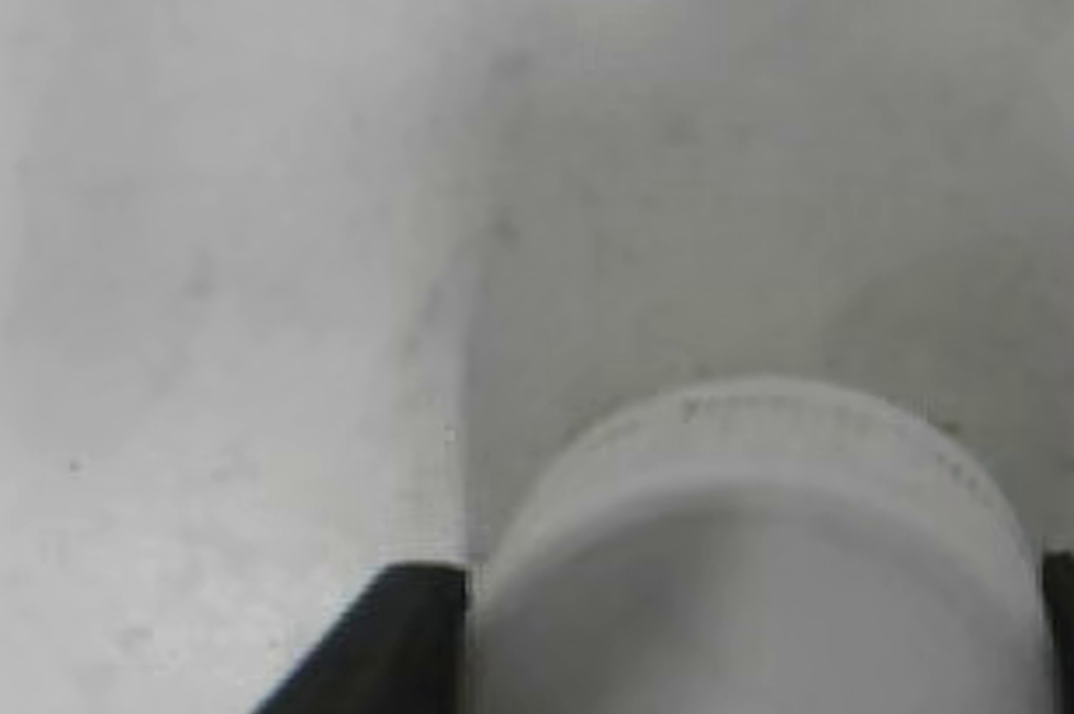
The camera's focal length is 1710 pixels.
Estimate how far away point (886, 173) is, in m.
0.115
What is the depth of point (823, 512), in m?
0.104
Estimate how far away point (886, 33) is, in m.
0.111
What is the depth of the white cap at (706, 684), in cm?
10.8
